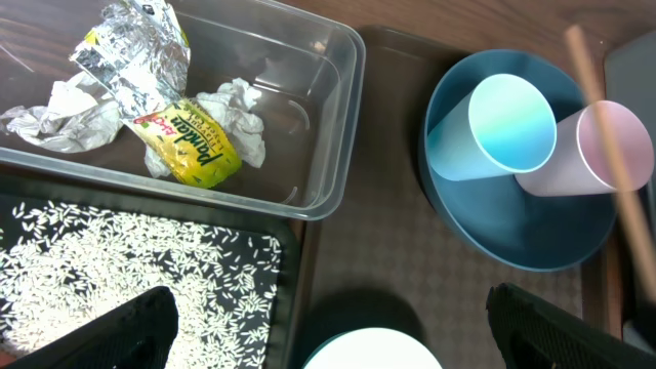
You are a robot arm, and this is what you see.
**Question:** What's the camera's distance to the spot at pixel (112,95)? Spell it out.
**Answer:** nine inches

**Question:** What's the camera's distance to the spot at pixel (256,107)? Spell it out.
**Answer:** eleven inches

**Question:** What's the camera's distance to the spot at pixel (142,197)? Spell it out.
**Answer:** ten inches

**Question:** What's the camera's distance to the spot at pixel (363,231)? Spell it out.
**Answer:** eleven inches

